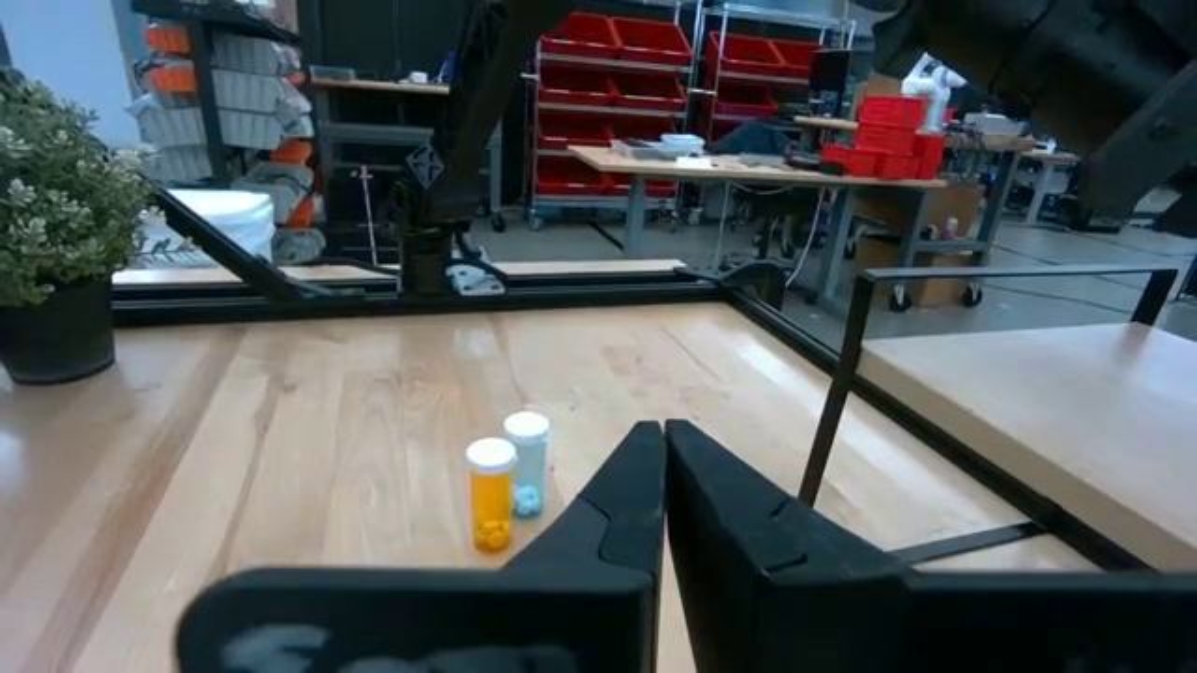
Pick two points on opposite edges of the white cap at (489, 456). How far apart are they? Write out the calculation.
Real size ≈ 2.4 cm
Edge pixels: (468, 456), (515, 456)
Size in pixels = 515 - 468 = 47 px
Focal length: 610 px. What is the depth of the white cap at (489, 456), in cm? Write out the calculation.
Depth = focal length · real size / size in pixels = 610 · 2.4 / 47 = 31.1 cm
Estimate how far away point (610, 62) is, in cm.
423.1
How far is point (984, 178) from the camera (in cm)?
346.7
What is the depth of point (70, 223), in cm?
39.9
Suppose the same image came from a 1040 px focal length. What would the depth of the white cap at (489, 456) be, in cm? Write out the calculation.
Depth = focal length · real size / size in pixels = 1040 · 2.4 / 47 = 53.1 cm
